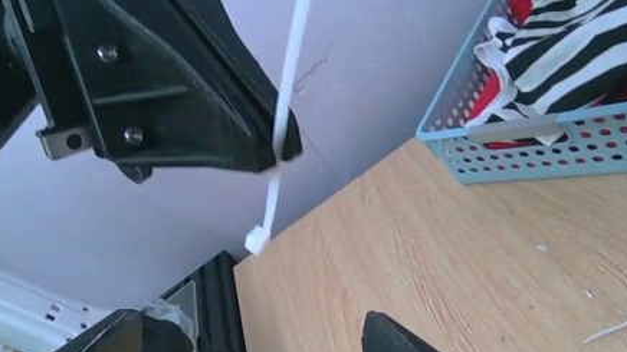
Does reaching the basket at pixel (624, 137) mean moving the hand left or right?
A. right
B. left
A.
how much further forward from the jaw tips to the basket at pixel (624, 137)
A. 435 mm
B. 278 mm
B.
